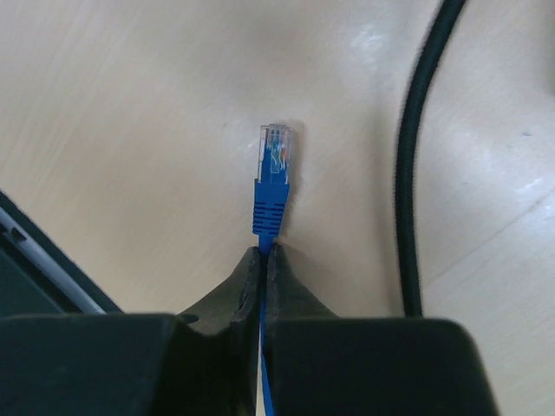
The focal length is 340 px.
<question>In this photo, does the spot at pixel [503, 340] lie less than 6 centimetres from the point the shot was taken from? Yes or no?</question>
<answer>no</answer>
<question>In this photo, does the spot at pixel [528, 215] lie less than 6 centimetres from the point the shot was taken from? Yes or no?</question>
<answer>no</answer>
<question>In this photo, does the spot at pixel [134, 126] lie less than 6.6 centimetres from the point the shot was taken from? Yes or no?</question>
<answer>no</answer>
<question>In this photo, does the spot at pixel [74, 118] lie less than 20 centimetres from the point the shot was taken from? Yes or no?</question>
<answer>yes</answer>
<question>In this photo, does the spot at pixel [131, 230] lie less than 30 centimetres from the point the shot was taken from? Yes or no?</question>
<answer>yes</answer>
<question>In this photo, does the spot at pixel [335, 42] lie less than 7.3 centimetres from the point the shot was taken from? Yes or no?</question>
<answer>no</answer>
